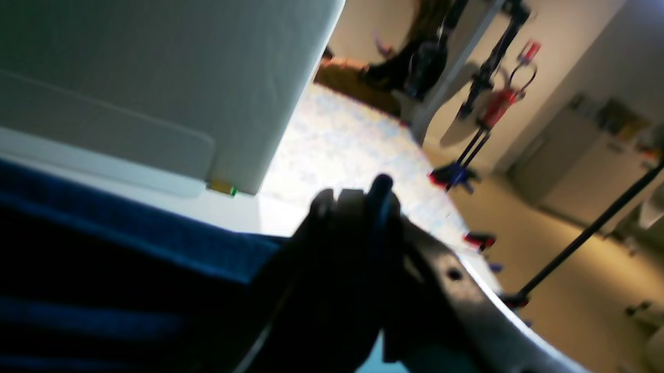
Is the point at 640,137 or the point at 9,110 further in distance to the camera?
the point at 640,137

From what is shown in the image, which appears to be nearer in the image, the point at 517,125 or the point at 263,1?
the point at 263,1

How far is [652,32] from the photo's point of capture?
3.45m

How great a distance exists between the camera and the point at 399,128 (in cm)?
154.7

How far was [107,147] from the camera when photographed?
0.72 meters

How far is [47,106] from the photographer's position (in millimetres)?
670

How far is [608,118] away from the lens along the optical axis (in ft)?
11.39

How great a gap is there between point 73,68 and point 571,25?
155.57 inches

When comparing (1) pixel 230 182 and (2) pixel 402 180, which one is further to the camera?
(2) pixel 402 180

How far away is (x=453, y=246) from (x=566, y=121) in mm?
3313

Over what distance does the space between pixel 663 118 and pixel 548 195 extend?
1.17 metres

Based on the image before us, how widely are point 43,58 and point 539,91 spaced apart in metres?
4.03

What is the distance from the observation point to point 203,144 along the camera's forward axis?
754 mm

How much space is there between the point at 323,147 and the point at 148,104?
516mm

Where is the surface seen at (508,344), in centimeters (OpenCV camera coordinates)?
(2.7, 2.4, 5.9)

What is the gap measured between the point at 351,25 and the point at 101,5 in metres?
3.07

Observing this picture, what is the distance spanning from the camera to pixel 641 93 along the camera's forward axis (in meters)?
3.49

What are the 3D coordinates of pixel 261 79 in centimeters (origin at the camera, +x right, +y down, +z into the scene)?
(-11.2, -17.3, 70.7)

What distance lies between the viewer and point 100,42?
2.071 feet

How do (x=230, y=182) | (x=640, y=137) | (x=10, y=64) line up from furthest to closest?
(x=640, y=137) > (x=230, y=182) > (x=10, y=64)

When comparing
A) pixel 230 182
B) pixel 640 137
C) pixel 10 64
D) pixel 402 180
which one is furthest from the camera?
pixel 640 137

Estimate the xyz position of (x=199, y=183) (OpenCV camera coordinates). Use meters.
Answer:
(-0.243, -0.003, 0.792)

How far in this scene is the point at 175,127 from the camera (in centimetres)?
72.6
